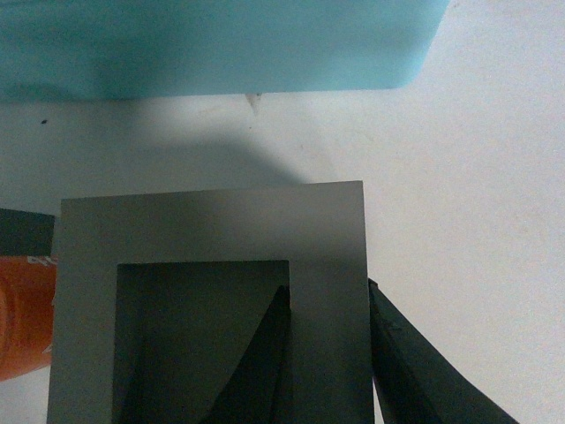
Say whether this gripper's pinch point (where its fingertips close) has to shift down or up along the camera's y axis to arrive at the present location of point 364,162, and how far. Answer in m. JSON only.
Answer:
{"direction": "up", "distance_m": 0.049}

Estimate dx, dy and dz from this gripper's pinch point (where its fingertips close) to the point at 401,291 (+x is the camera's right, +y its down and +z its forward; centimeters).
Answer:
(4.7, 1.2, 6.2)

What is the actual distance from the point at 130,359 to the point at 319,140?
0.425ft

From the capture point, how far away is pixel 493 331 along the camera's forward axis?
0.15 metres

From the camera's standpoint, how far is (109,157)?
208mm

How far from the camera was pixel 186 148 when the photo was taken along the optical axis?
0.20m

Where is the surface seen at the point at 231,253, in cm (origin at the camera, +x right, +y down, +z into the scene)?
(-1.3, 1.0, 9.0)

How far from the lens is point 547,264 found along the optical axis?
0.489ft

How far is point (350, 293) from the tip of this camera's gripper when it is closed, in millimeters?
18

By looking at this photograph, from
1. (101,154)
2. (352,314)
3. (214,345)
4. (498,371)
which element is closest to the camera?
(352,314)

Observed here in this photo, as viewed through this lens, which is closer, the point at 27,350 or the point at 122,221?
the point at 122,221

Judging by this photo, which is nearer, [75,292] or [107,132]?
[75,292]

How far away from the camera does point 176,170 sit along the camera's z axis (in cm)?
20.0

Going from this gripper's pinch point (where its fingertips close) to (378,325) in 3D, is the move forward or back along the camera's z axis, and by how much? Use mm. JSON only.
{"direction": "back", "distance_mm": 20}

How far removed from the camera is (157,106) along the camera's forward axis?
20.6 centimetres

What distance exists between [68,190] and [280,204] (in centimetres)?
17.9

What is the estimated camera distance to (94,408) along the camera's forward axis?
0.09 m

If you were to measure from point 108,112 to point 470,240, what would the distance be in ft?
0.69

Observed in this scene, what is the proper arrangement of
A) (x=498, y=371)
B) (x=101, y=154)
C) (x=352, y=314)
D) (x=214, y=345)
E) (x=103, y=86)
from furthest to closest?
(x=101, y=154), (x=103, y=86), (x=498, y=371), (x=214, y=345), (x=352, y=314)

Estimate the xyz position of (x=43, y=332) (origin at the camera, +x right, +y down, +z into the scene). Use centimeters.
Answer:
(-8.5, 4.1, 12.4)

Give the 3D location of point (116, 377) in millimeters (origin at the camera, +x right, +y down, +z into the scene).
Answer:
(-44, 43, 92)

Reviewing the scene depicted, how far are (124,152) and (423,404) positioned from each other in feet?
0.66

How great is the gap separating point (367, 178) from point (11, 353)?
15.6 cm

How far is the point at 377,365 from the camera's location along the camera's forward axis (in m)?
0.08

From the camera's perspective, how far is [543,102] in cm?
15.6

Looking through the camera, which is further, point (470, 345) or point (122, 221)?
point (470, 345)

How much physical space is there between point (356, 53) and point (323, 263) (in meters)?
0.10
